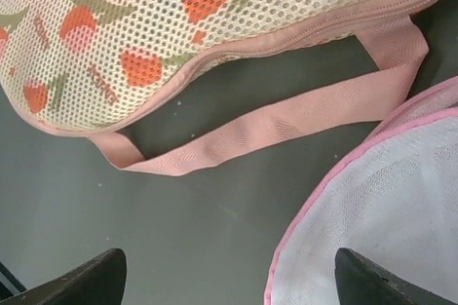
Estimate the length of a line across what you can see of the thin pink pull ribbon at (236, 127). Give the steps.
Real size ≈ 17.3 cm
Edge pixels: (128, 170), (427, 53)
Size in pixels = √((427 - 128)² + (170 - 53)²) = 321 px
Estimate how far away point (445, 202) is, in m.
0.125
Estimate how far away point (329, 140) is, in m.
0.187
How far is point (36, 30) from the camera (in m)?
0.210
